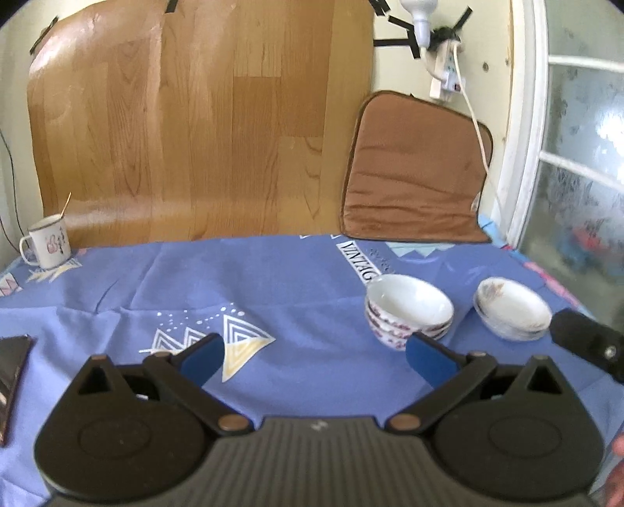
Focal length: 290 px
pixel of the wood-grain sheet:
(195, 129)
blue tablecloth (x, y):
(273, 281)
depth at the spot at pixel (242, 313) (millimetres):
326
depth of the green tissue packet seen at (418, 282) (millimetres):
No green tissue packet in this image
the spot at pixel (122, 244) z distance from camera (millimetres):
499
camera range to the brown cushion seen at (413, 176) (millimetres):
600
